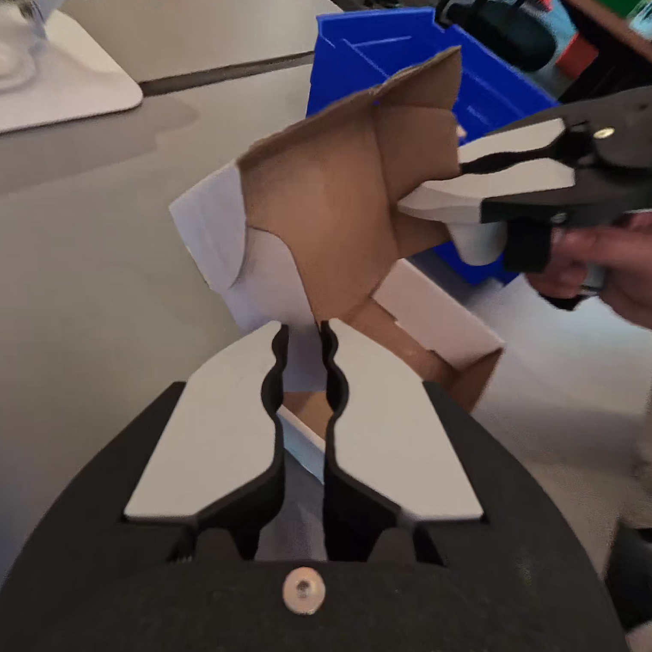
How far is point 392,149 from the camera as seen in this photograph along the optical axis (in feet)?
0.697

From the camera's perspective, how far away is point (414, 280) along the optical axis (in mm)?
275

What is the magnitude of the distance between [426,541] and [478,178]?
7.87 inches

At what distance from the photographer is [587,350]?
0.384 metres

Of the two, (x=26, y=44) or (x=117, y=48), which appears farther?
(x=117, y=48)

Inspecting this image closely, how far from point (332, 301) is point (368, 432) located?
12.0 cm

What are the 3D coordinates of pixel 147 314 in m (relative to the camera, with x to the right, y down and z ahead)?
(-0.129, -0.007, 0.244)

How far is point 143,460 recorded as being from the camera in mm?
68

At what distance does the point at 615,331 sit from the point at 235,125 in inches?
19.10

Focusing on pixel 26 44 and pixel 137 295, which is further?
pixel 26 44

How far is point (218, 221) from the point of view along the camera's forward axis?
113 mm

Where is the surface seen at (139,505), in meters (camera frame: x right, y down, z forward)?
(-0.035, 0.033, 0.060)

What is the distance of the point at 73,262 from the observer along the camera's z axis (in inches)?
9.68

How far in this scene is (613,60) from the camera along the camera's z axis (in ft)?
4.225

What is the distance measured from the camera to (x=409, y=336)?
298 mm

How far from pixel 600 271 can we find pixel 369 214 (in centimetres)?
15.7

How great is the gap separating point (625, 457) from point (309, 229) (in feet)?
1.173

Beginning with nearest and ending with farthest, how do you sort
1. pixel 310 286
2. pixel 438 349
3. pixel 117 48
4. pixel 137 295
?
pixel 310 286 → pixel 137 295 → pixel 438 349 → pixel 117 48

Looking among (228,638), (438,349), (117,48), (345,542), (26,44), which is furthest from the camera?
(117,48)

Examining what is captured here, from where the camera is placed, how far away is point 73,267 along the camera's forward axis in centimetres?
24.4

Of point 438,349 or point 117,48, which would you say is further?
point 117,48

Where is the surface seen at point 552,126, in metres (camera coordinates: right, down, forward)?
(0.127, -0.111, 0.211)

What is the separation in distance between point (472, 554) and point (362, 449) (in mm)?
26
